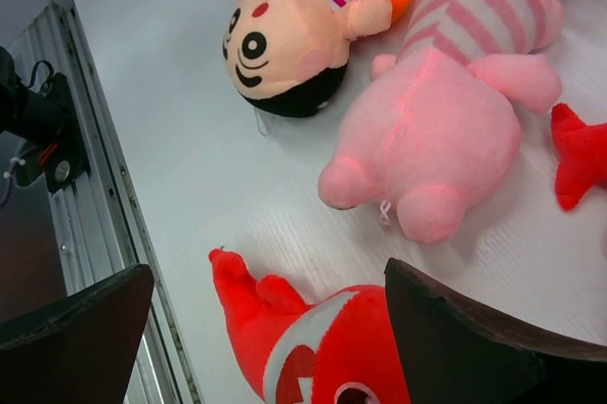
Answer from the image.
Question: What's the sideways direction that gets the gripper in line with the red shark seen at <580, 143>?
Answer: right

Question: The pink animal seen at <430, 134> is the target. Which way does the red shark seen at <580, 143> have to move in the image to reach it, right or left?
Answer: left

